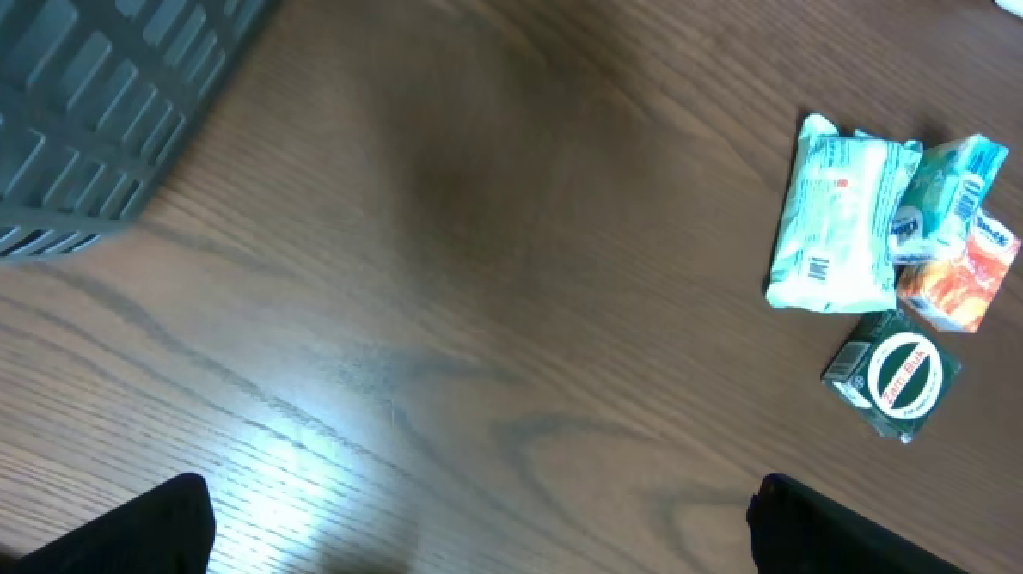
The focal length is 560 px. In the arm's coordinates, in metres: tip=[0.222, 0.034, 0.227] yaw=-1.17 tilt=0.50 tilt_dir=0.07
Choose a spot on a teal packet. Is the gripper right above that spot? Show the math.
Teal packet: pixel (956, 174)
Where the gripper would land: (404, 371)
Gap right in the picture ≈ 0.322 m
Gap up in the picture ≈ 0.121 m
Picture right, in the arm's axes = (cos(yaw), sin(yaw)) = (cos(-1.17), sin(-1.17)) = (0.390, -0.921)
Picture up, in the arm's axes = (-sin(yaw), cos(yaw)) = (0.921, 0.390)
Move = gap right × picture right + gap up × picture up = 0.322 × (0.390, -0.921) + 0.121 × (0.921, 0.390) = (0.237, -0.249) m
New position = tip + move = (0.222, 0.034) + (0.237, -0.249) = (0.459, -0.215) m
Length of the move = √(0.237² + (-0.249)²) = 0.344 m
Lined up (within 0.02 m)? 0.344 ≥ 0.02, so no
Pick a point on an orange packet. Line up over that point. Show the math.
Orange packet: pixel (948, 289)
Where the gripper would land: (404, 371)
Gap right in the picture ≈ 0.342 m
Gap up in the picture ≈ 0.054 m
Picture right, in the arm's axes = (cos(yaw), sin(yaw)) = (cos(-1.17), sin(-1.17)) = (0.390, -0.921)
Picture up, in the arm's axes = (-sin(yaw), cos(yaw)) = (0.921, 0.390)
Move = gap right × picture right + gap up × picture up = 0.342 × (0.390, -0.921) + 0.054 × (0.921, 0.390) = (0.183, -0.294) m
New position = tip + move = (0.222, 0.034) + (0.183, -0.294) = (0.405, -0.260) m
Length of the move = √(0.183² + (-0.294)²) = 0.346 m
Lined up already (within 0.02 m)? 0.346 ≥ 0.02, so no
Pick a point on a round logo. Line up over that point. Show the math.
Round logo: pixel (906, 363)
Where the gripper would land: (404, 371)
Gap right in the picture ≈ 0.320 m
Gap up in the picture ≈ 0.006 m
Picture right, in the arm's axes = (cos(yaw), sin(yaw)) = (cos(-1.17), sin(-1.17)) = (0.390, -0.921)
Picture up, in the arm's axes = (-sin(yaw), cos(yaw)) = (0.921, 0.390)
Move = gap right × picture right + gap up × picture up = 0.320 × (0.390, -0.921) + 0.006 × (0.921, 0.390) = (0.130, -0.292) m
New position = tip + move = (0.222, 0.034) + (0.130, -0.292) = (0.352, -0.258) m
Length of the move = √(0.130² + (-0.292)²) = 0.320 m
Lined up already (within 0.02 m)? 0.320 ≥ 0.02, so no
